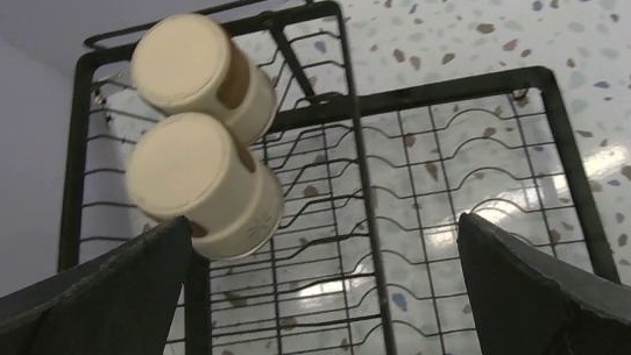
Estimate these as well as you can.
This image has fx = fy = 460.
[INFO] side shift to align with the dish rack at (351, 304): right 1.0cm
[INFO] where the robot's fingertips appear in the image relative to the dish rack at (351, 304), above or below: above
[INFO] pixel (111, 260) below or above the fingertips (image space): below
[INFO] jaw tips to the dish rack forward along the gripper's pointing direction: 11.2cm
